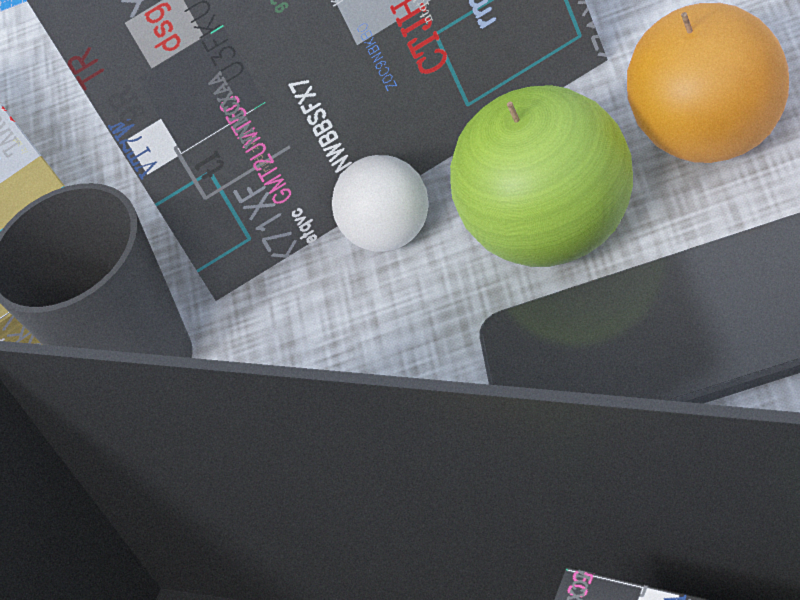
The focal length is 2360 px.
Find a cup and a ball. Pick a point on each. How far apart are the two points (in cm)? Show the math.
Cup: pixel (76, 258), depth ≈ 104.8 cm
Ball: pixel (380, 203), depth ≈ 102.6 cm
Gap across the image ≈ 13.7 cm
Depth gap = 104.8 - 102.6 = 2.2 cm
Total distance = sqrt(gap across the image^2 + depth gap^2) = sqrt(13.7^2 + 2.2^2) = 13.9 cm
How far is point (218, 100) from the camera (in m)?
1.004
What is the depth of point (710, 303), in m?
0.967
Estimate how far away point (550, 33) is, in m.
1.061
